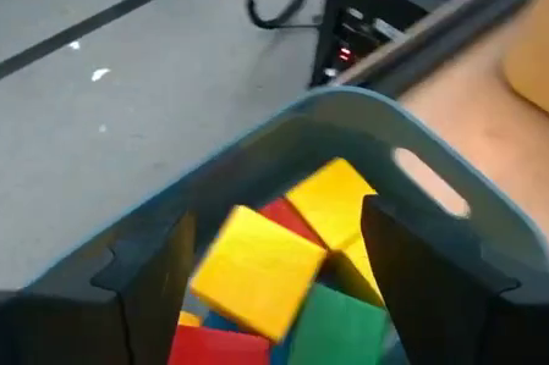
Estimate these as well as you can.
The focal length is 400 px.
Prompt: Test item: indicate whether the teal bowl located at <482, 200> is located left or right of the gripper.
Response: My answer: right.

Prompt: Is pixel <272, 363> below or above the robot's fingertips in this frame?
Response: Pixel <272, 363> appears below the robot's fingertips in the frame.

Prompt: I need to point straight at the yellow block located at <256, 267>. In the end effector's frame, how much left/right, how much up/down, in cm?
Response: It's 0.5 centimeters to the left and 2.6 centimeters down in the gripper's frame.

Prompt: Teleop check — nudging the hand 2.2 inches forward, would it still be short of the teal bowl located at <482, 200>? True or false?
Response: False

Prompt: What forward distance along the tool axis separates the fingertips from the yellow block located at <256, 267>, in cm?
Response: About 1.3 centimeters, forward only.

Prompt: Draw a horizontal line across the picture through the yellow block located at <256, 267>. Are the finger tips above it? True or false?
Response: True.

